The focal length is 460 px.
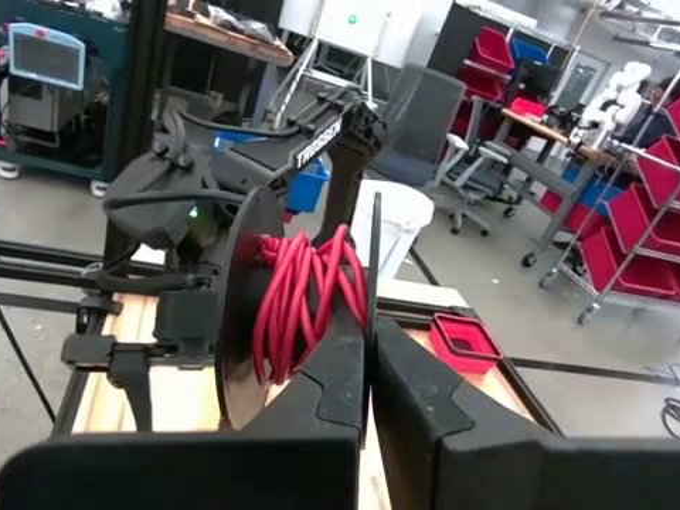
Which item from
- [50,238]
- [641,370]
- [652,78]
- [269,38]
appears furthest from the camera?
[652,78]

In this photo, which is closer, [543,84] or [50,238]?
[50,238]

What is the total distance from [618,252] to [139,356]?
3.38m

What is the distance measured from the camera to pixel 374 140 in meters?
0.61

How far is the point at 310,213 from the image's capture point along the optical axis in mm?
2520

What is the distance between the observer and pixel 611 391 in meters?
2.50

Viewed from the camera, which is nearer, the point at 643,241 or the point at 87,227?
the point at 87,227

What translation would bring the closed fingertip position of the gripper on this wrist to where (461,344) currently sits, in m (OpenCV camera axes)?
(0.232, 0.159, 0.801)

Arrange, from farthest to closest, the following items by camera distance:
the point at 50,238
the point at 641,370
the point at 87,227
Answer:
the point at 641,370 > the point at 87,227 > the point at 50,238

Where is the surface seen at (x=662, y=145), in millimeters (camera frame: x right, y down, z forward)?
(2018, -689, 2918)

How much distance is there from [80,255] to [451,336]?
2.284ft

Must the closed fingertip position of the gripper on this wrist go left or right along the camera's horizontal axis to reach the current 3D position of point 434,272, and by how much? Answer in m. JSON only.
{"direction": "right", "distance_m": 0.617}

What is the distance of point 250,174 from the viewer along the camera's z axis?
1.317 ft

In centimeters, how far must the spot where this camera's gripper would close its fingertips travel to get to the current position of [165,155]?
26.6

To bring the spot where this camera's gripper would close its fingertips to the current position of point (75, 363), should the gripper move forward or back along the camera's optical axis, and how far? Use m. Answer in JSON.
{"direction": "forward", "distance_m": 0.205}

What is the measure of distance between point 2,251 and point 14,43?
5.885 feet

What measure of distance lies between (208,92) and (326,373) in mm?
3385

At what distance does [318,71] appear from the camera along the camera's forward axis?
5.08 m

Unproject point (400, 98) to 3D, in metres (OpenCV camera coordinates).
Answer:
(0.423, -1.108, 3.255)

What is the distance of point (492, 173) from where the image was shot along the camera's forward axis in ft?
12.82

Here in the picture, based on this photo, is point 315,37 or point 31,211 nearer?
point 31,211

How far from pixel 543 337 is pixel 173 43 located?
9.497 feet

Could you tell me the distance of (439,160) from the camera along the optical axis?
342.3 cm

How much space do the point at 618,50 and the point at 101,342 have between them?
6108 mm

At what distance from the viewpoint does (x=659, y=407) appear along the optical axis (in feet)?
8.25

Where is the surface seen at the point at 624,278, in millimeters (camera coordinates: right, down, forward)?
(1861, 153, 3047)

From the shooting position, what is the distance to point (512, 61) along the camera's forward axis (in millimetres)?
4727
